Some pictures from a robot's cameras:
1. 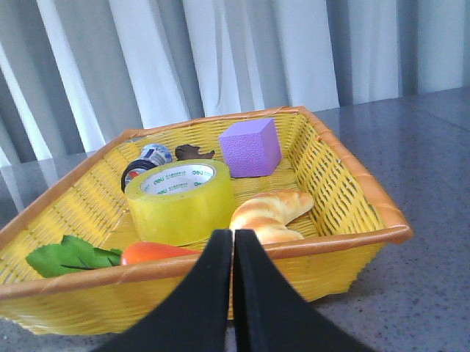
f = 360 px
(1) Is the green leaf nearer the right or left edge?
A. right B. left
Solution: B. left
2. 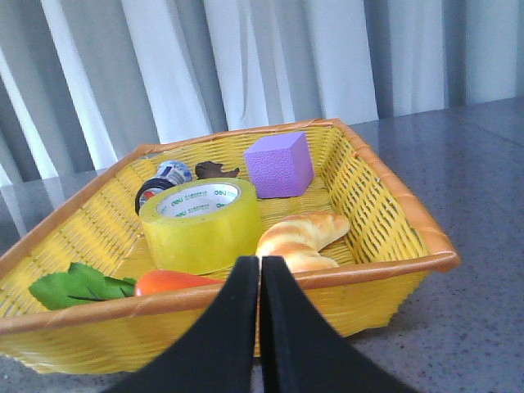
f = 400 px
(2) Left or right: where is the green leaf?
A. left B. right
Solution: A. left
